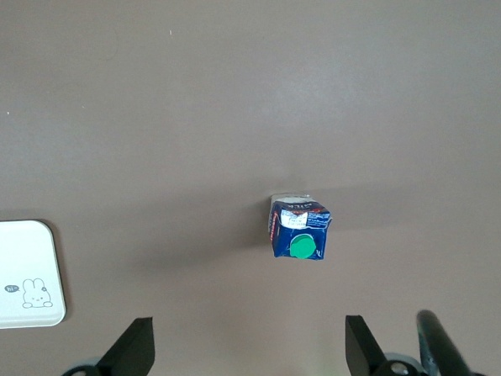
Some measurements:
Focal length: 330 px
> the carton located at (297, 228) less than 10 cm from the end effector fingertips
Yes or no?
no
